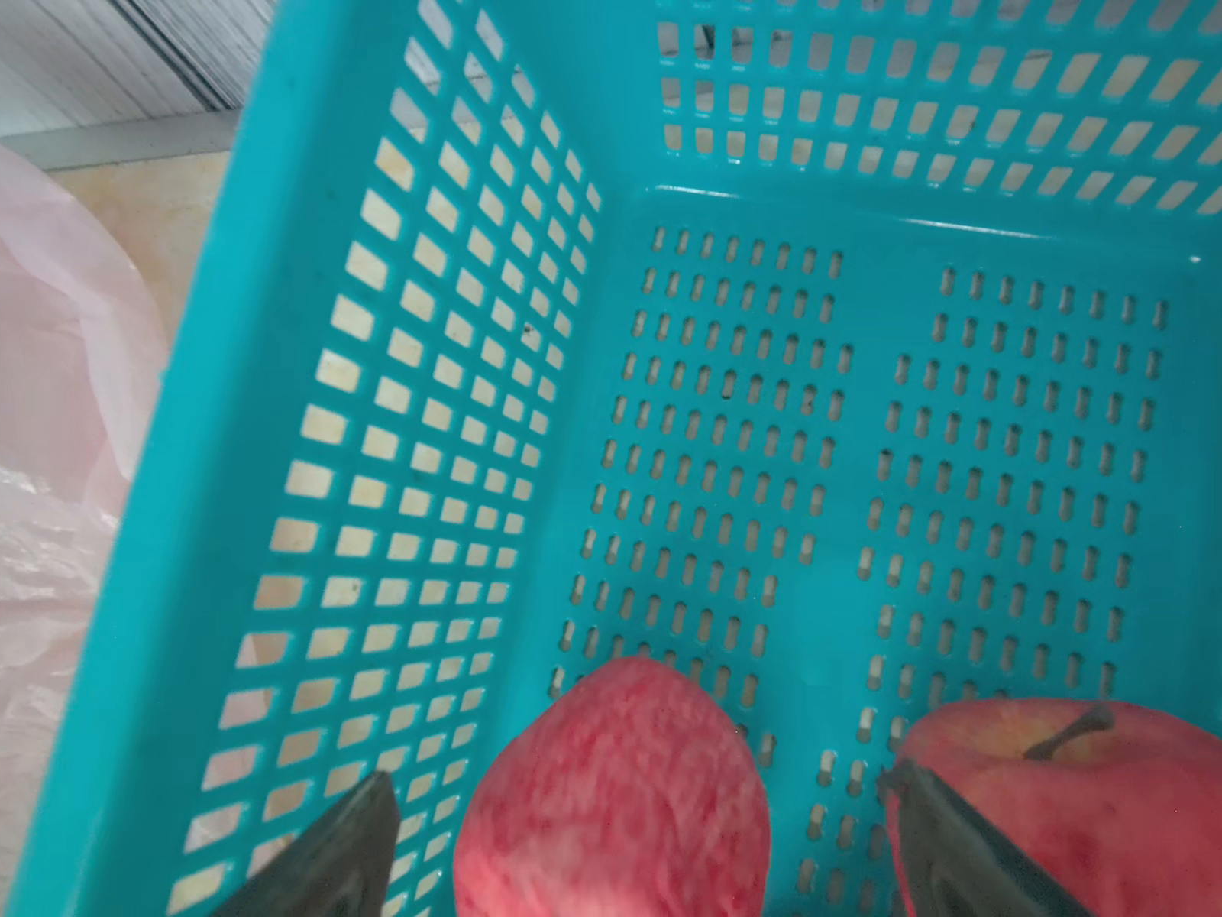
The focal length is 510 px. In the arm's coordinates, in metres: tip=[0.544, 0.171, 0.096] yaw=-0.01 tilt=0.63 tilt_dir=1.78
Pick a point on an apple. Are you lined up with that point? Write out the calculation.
Apple: at (602, 834)
Going straight down, the gripper lands at: (669, 738)
Gap right in the image ≈ -0.013 m
Gap up in the image ≈ -0.014 m
Image right, in the arm's axes = (cos(yaw), sin(yaw)) = (cos(-0.01), sin(-0.01)) = (1.000, -0.010)
Image up, in the arm's axes = (-sin(yaw), cos(yaw)) = (0.010, 1.000)
Move = gap right * image right + gap up * image up = -0.013 * (1.000, -0.010) + (-0.014) * (0.010, 1.000) = (-0.013, -0.014) m
New position = tip + move = (0.544, 0.171) + (-0.013, -0.014) = (0.531, 0.157) m
Length of the move = sqrt((-0.013)^2 + (-0.014)^2) = 0.019 m
Lined up (within 0.02 m)? 0.019 < 0.02, so yes
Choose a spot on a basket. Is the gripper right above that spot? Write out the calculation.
Basket: at (418, 398)
Going straight down, the gripper lands at: (669, 738)
Gap right in the image ≈ -0.060 m
Gap up in the image ≈ 0.073 m
Image right, in the arm's axes = (cos(yaw), sin(yaw)) = (cos(-0.01), sin(-0.01)) = (1.000, -0.010)
Image up, in the arm's axes = (-sin(yaw), cos(yaw)) = (0.010, 1.000)
Move = gap right * image right + gap up * image up = -0.060 * (1.000, -0.010) + 0.073 * (0.010, 1.000) = (-0.059, 0.074) m
New position = tip + move = (0.544, 0.171) + (-0.059, 0.074) = (0.485, 0.245) m
Length of the move = sqrt((-0.059)^2 + 0.074^2) = 0.095 m
Lined up (within 0.02 m)? 0.095 >= 0.02, so no
